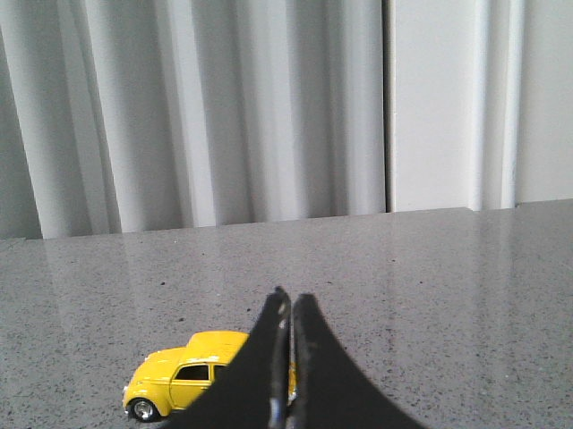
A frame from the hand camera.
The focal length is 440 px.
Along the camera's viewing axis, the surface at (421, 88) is sixty-three centimetres out.
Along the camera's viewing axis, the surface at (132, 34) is sixty-two centimetres out.
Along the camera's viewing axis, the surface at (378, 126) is sixty-five centimetres out.
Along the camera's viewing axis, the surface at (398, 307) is thirty-eight centimetres out.
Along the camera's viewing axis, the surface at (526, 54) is sixty-two centimetres out.
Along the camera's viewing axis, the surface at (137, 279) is forty-nine centimetres out.
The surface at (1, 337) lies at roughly thirty-eight centimetres from the camera.
